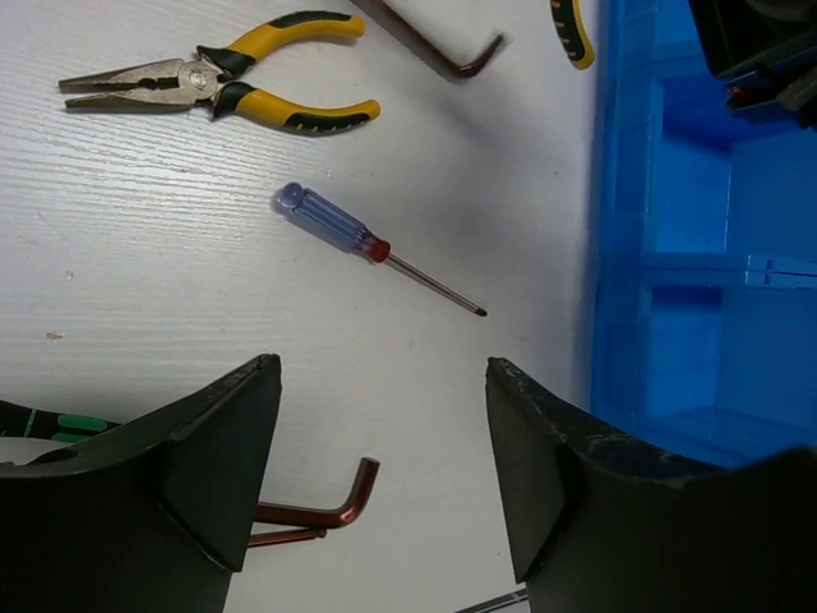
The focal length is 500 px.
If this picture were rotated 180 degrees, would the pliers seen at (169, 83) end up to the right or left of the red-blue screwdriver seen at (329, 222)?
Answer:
right
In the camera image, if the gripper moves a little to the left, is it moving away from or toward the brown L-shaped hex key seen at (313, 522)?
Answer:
toward
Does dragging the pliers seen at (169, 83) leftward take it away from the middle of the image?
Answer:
yes
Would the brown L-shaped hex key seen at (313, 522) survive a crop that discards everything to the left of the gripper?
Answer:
no
